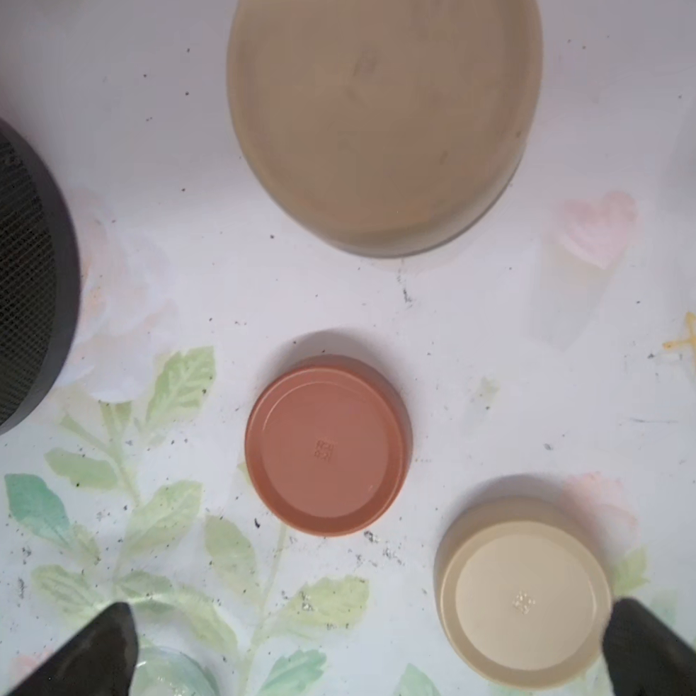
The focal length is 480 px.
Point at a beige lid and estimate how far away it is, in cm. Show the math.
Pixel: (385, 47)
Opposite edges: (227, 80), (539, 80)
Span in pixels = 539 - 227 = 312 px
True span ≈ 8.1 cm
Depth = focal length * true span / span in pixels = 480 * 8.1 / 312 = 12.5 cm
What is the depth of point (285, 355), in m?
0.251
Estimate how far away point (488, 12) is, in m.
0.118
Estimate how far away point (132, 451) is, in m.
0.268
